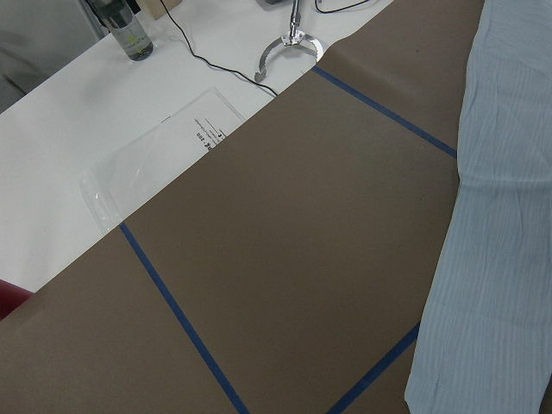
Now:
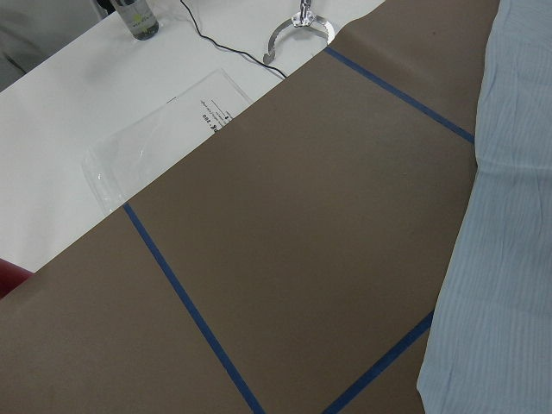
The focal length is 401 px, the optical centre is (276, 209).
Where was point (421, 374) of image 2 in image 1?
[408, 386]
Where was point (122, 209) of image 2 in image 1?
[119, 228]
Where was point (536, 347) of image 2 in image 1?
[519, 356]
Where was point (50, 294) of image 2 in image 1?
[49, 314]
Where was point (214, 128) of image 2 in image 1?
[208, 146]
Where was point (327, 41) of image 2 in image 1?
[316, 59]
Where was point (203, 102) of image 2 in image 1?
[196, 120]
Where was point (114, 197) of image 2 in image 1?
[111, 215]
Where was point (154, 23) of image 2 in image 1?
[149, 44]
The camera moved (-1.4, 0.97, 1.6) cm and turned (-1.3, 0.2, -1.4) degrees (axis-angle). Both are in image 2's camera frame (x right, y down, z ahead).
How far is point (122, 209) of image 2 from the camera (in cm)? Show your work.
Same point in image 1: (119, 228)
Lens distortion: small
With the camera's turn undone = (119, 228) rotated by (1.3, -0.2, 1.4) degrees = (117, 215)
Parallax in y = 215 − 209 = 6 px, too small to triangulate
Estimated depth ≈ 59.4 cm
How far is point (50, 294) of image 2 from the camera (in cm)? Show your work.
Same point in image 1: (49, 314)
Lens distortion: small
With the camera's turn undone = (49, 314) rotated by (1.3, -0.2, 1.4) degrees = (46, 299)
Parallax in y = 299 − 294 = 5 px, too small to triangulate
Estimated depth ≈ 55.3 cm
